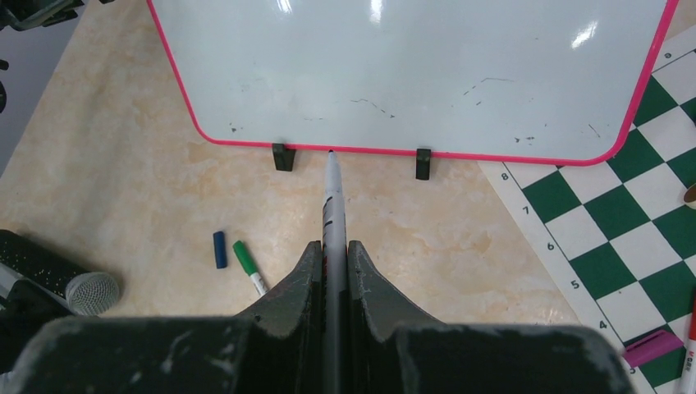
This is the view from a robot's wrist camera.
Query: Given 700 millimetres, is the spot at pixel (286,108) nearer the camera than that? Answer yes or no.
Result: yes
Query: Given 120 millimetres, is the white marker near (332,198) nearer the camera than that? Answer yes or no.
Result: no
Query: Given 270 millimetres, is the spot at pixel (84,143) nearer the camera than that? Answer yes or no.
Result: no
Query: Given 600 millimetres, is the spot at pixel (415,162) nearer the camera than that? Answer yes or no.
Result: yes
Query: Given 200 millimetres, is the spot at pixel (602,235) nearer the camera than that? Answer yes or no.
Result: no
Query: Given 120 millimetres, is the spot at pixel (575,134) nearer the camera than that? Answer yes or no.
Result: no
